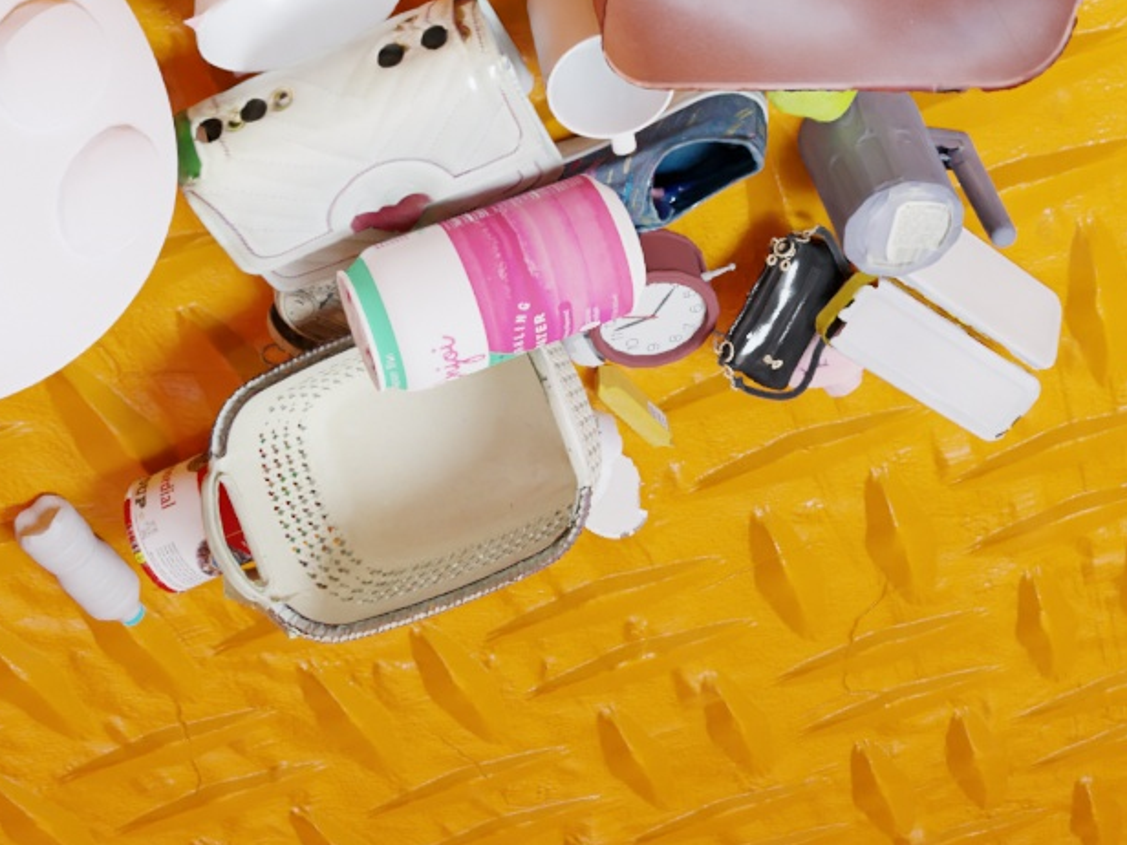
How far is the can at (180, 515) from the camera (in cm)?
119.0
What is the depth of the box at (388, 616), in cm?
119.9
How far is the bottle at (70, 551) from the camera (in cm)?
124.1
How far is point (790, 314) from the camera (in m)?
1.121
